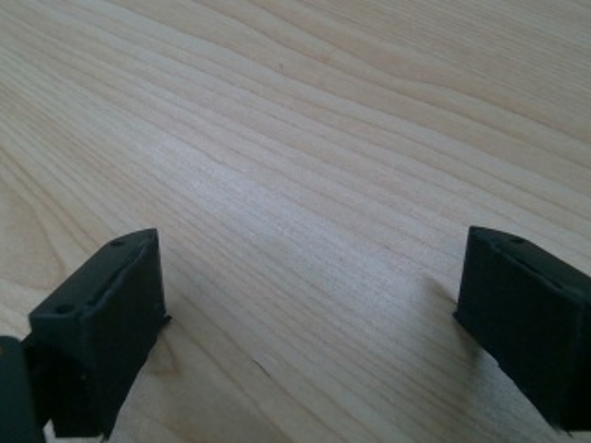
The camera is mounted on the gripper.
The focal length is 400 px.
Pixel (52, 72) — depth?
about 14.2 centimetres
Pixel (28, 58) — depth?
about 14.6 centimetres
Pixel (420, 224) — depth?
about 11.7 centimetres
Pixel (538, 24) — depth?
about 16.5 centimetres
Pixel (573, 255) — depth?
about 11.5 centimetres
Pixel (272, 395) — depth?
about 9.2 centimetres
